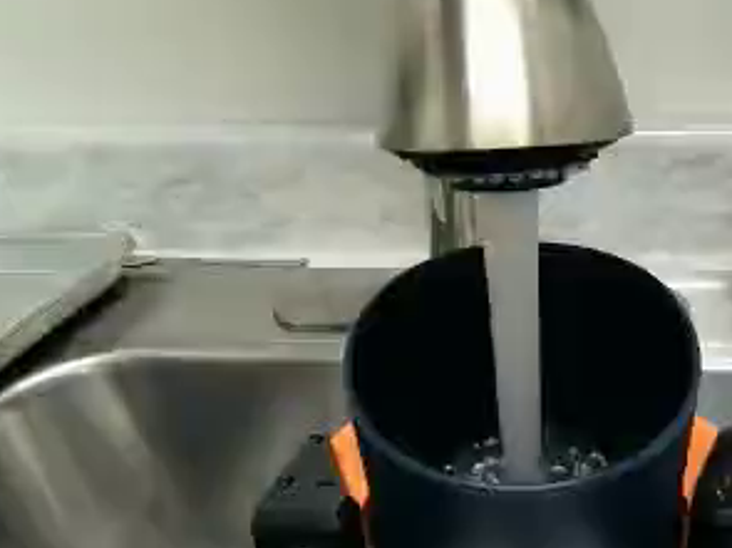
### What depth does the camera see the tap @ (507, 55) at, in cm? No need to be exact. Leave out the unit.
11

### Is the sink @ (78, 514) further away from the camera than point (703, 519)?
yep

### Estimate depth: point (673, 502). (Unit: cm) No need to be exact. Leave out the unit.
11

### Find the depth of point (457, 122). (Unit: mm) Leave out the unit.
110

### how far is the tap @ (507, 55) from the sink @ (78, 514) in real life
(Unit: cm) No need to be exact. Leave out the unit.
40

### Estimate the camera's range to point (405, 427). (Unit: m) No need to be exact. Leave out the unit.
0.15

